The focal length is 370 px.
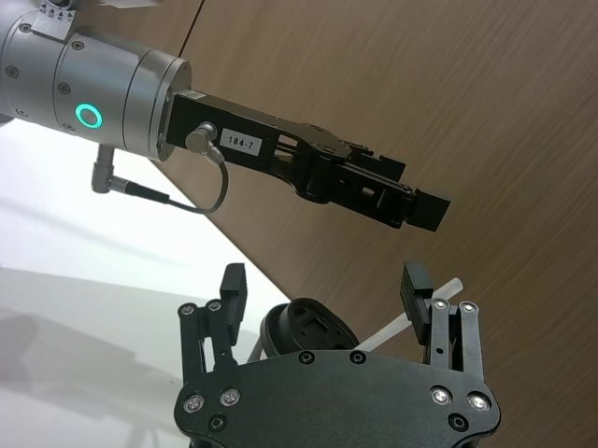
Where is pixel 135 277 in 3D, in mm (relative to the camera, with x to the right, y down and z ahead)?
(-182, 59, 403)

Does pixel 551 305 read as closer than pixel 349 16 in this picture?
Yes

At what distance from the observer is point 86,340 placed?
30.7 centimetres

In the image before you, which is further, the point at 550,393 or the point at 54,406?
the point at 550,393

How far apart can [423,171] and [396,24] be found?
0.179 metres

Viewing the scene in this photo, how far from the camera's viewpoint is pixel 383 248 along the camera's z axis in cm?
44.0

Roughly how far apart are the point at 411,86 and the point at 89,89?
13.81 inches

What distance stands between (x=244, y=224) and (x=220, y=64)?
0.256 meters

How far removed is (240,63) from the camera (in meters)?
0.552

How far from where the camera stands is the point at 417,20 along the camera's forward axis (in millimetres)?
419

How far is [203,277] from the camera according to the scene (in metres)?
0.467

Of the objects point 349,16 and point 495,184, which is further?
point 349,16

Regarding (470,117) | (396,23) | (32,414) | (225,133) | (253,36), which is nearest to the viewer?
(225,133)

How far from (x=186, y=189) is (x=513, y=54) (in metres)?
0.486

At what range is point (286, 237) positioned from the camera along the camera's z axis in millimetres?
506

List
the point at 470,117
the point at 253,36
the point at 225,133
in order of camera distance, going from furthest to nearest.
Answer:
the point at 253,36
the point at 470,117
the point at 225,133

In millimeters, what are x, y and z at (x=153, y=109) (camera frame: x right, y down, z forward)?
(-72, -56, 179)

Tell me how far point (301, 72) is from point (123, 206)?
0.311m

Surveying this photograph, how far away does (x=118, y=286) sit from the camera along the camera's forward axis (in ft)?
1.248

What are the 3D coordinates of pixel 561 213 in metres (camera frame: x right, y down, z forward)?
(0.253, -0.010, 0.353)

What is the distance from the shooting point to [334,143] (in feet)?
0.662

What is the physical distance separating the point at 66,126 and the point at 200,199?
404mm

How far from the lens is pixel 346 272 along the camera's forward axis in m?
0.463
